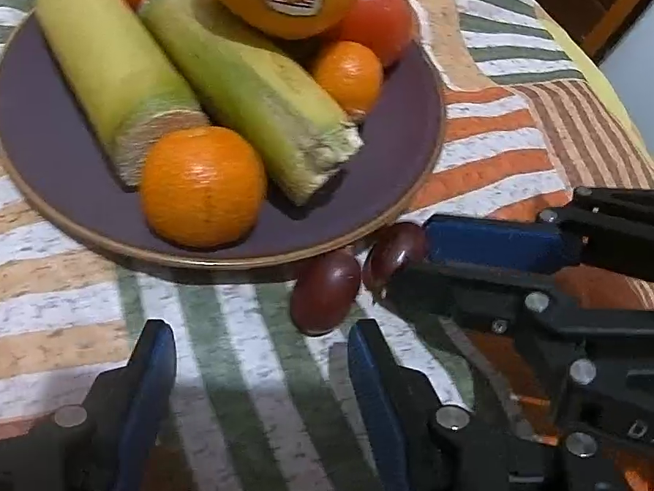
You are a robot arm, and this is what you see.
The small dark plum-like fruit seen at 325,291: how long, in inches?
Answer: Maybe 1.1 inches.
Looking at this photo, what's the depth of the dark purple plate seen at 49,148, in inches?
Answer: That's 5.6 inches.
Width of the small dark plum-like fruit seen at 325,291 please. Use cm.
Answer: Around 1.8 centimeters, I'd say.
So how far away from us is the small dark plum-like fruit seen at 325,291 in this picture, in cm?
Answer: 13.1 centimeters from the camera.
